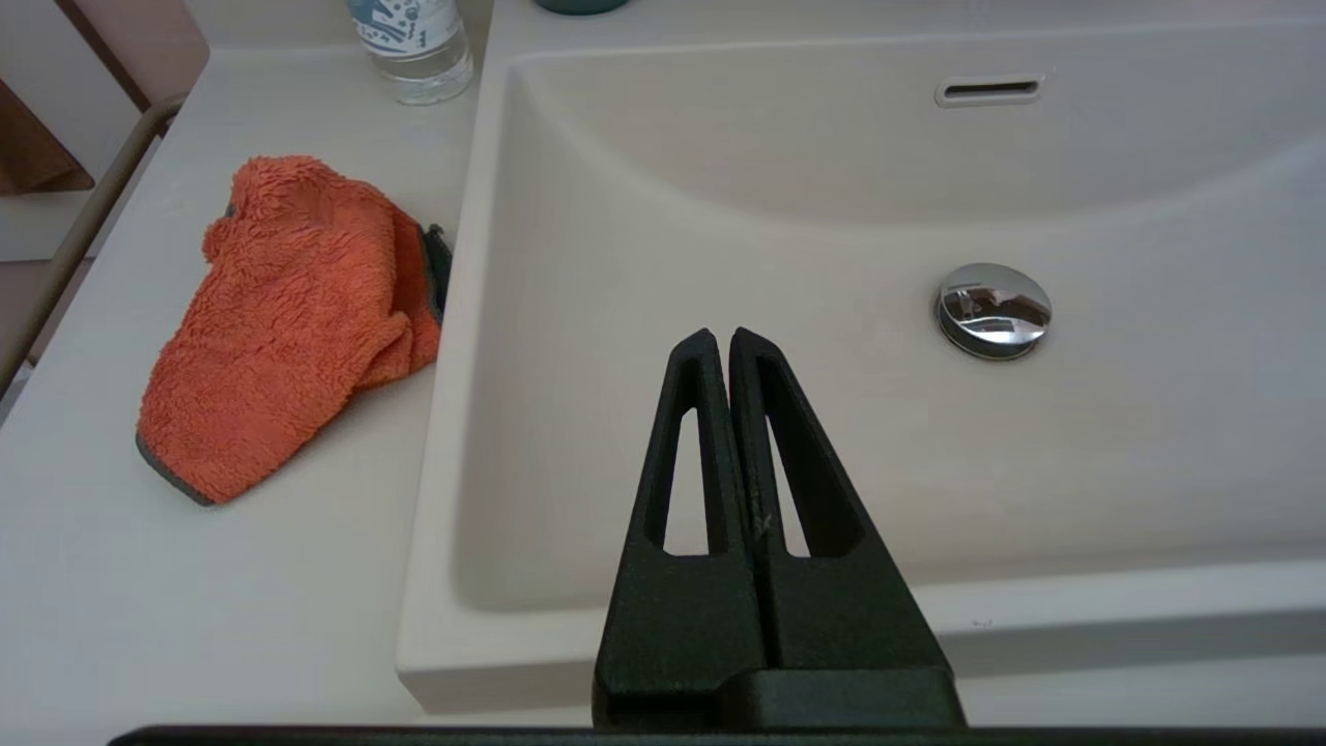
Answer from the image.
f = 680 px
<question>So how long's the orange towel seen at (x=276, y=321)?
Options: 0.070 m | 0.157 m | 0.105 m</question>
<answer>0.157 m</answer>
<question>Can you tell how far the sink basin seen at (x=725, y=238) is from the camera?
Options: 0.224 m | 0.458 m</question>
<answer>0.458 m</answer>
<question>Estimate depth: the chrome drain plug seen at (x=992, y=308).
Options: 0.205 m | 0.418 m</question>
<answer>0.418 m</answer>
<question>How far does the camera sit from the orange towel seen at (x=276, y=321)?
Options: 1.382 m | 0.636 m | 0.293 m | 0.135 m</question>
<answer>0.293 m</answer>
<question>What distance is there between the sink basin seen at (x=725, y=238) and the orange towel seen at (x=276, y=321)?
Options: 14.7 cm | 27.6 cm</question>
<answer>27.6 cm</answer>
